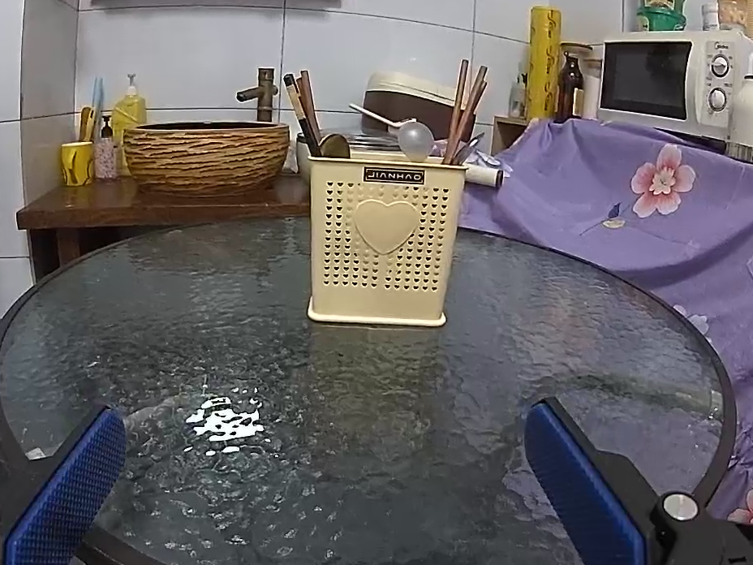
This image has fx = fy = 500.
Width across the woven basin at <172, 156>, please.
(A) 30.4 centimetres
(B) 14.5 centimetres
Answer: B
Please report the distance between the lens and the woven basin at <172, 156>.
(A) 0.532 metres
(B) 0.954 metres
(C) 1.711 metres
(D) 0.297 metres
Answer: B
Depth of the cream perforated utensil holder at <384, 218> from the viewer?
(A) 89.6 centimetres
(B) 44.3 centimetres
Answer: B
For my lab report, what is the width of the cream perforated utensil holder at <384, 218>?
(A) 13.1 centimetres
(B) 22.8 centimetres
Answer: A
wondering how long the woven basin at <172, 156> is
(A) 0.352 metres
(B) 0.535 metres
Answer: A
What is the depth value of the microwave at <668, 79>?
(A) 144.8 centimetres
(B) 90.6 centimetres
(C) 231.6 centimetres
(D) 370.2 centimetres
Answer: B
